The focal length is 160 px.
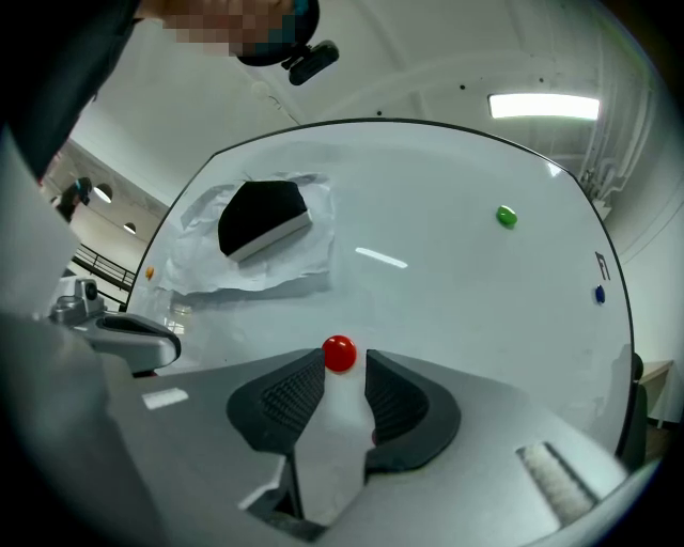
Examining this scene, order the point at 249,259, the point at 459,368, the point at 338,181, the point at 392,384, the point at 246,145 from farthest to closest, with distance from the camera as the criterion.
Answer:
the point at 246,145 > the point at 338,181 > the point at 249,259 > the point at 459,368 > the point at 392,384

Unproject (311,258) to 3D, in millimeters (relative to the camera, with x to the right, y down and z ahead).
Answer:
(-34, -13, 161)

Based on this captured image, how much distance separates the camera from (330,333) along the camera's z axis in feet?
0.445

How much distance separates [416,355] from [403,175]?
0.731ft

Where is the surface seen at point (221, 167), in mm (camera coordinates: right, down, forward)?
(-338, -286, 332)

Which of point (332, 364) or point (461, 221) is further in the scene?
point (461, 221)

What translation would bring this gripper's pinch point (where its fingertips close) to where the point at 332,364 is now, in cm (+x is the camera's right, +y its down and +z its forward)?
(-0.2, 2.4, 1.3)

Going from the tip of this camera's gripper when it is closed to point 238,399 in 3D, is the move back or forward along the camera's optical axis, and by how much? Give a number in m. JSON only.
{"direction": "back", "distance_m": 0.068}

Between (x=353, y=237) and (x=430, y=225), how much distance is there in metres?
0.088

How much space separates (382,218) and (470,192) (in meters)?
0.140

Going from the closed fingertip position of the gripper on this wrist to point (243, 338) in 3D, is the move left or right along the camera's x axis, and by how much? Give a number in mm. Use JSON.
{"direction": "left", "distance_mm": 99}

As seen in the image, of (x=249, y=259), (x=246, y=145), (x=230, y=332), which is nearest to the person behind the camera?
(x=230, y=332)

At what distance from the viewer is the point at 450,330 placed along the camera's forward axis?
120mm

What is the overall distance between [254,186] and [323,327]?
17.8 cm

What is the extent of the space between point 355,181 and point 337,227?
3.32 inches

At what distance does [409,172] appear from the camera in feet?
0.662

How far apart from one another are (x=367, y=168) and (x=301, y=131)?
0.262 m

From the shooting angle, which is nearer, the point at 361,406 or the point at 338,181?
the point at 361,406

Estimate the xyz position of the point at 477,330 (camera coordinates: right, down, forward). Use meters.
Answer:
(0.119, 0.054, 0.115)

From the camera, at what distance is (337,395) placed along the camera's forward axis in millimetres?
114

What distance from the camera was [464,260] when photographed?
0.466ft

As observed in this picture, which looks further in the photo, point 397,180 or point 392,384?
point 397,180

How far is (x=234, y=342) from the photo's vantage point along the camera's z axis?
5.66 inches

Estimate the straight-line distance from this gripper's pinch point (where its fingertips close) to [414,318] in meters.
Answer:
0.072

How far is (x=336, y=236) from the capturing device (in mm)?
174

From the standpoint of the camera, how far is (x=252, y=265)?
0.174m

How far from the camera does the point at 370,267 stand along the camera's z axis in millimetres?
155
